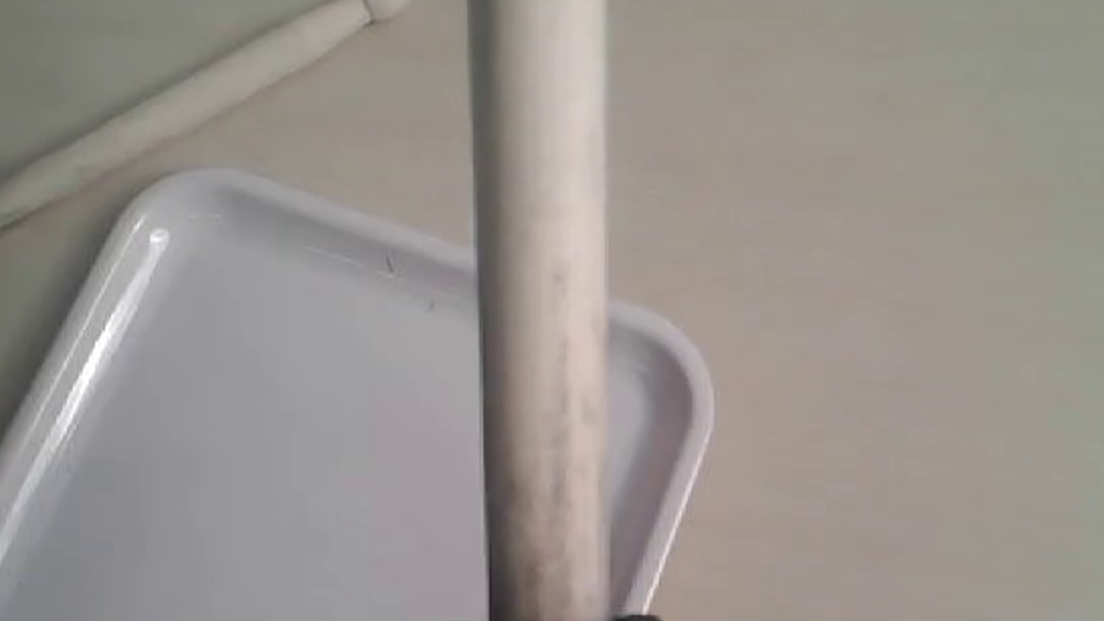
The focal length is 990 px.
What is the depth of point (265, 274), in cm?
32.1
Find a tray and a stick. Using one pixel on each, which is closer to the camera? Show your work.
Tray: pixel (213, 549), depth: about 29.6 cm
Stick: pixel (536, 23), depth: about 9.0 cm
Compare the depths: 9.0 < 29.6
Closer: stick
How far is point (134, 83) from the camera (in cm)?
34.8
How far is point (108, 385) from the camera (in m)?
0.314
